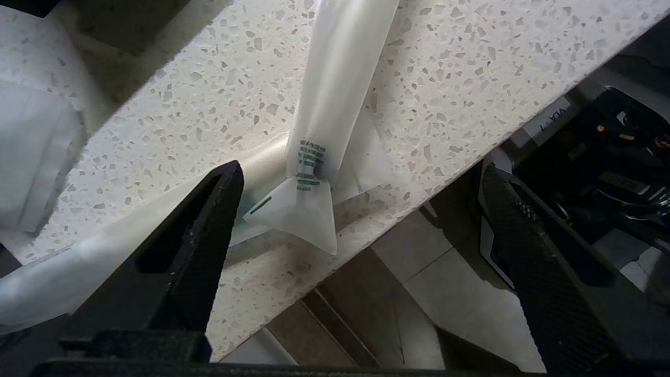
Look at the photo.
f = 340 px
Q: How far away does the spot at 424,137 sit from the point where this was shot?
A: 0.148 metres
Q: Estimate how far from the lens the spot at 166,62 is.
A: 0.152 metres
Q: Is the spot at 159,250 nearer than 0.04 metres to the camera or not?
A: no
Q: Relative to the camera, is the spot at 332,348 farther off than the spot at 256,193?
A: yes
Q: How much distance separates the camera from the spot at 45,158?
A: 0.154 metres
